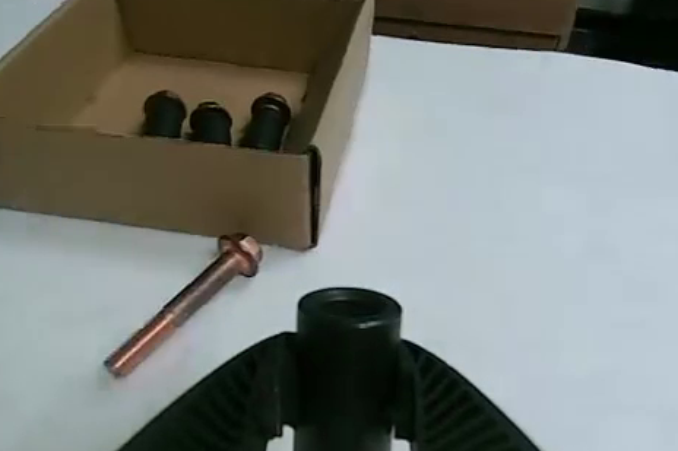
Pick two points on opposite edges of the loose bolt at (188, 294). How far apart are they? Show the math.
True size ≈ 7.3 cm
Edge pixels: (103, 362), (256, 242)
Apparent size = √((256 − 103)² + (362 − 242)²) = 194 px
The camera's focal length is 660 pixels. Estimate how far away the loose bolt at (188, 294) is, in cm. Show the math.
Depth = focal length × true size / apparent size = 660 × 7.3 / 194 = 24.8 cm
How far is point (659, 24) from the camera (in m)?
2.02
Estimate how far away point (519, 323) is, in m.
0.26
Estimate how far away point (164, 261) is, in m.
0.28
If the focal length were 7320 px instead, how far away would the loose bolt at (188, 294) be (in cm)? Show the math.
Depth = focal length × true size / apparent size = 7320 × 7.3 / 194 = 275.4 cm
